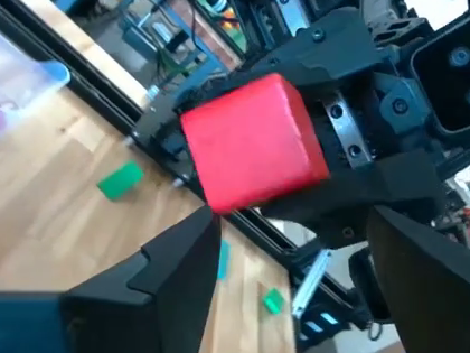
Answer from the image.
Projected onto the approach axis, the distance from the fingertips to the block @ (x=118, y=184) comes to 35.8cm.
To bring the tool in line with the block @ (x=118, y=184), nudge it left.
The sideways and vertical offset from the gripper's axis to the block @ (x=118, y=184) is 21.8cm to the left and 14.5cm down.
